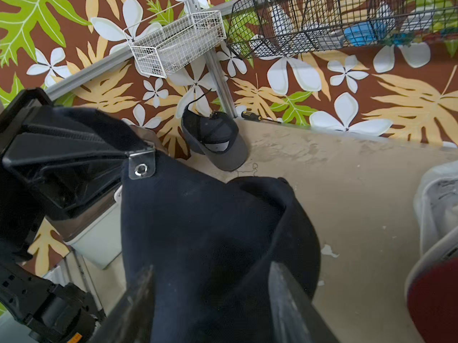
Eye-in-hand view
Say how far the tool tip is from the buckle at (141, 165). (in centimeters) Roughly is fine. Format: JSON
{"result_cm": 8}
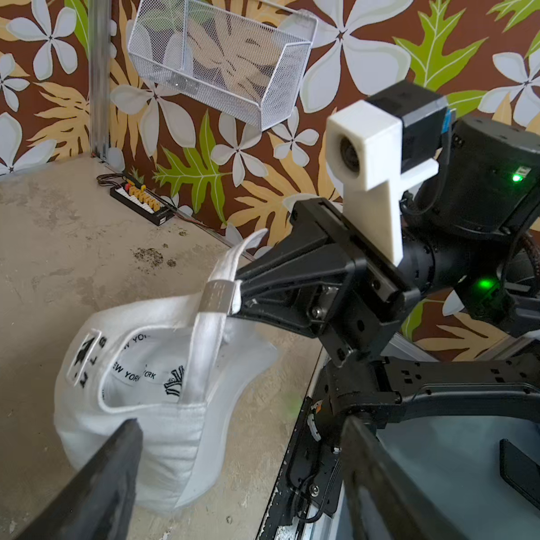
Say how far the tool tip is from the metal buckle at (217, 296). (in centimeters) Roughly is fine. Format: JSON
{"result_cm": 8}
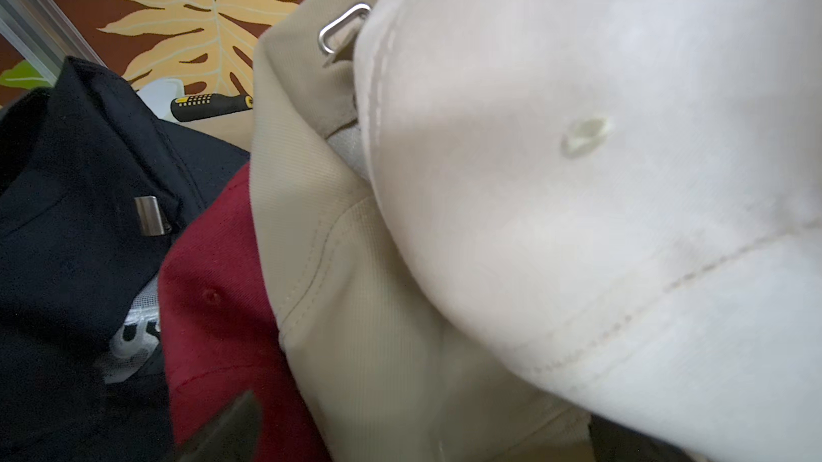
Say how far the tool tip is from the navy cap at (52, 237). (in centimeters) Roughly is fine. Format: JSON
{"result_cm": 24}
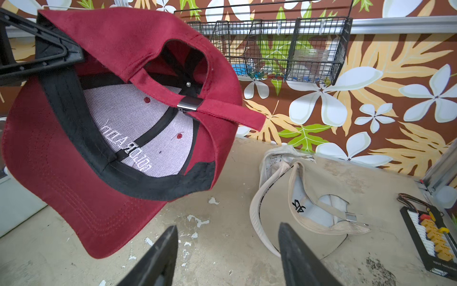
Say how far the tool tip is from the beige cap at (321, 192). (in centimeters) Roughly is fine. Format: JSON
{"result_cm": 41}
